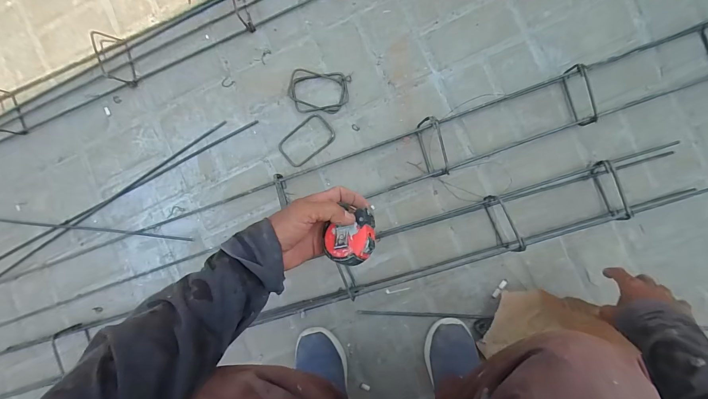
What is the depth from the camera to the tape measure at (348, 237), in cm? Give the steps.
Edge pixels: (345, 203), (345, 265)
Real span parallel to the image plane: about 8.0 cm
Span in pixels = 265 - 203 = 62 px
Focal length: about 320 px
Distance = focal length * real span / span in pixels = 320 * 8.0 / 62 = 41.3 cm
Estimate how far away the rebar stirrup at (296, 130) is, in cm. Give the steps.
Edge pixels: (285, 159), (328, 123)
Real span parallel to the image plane: about 13.1 cm
Span in pixels = sqrt((328 - 285)^2 + (159 - 123)^2) = 56 px
Distance = focal length * real span / span in pixels = 320 * 13.1 / 56 = 74.9 cm
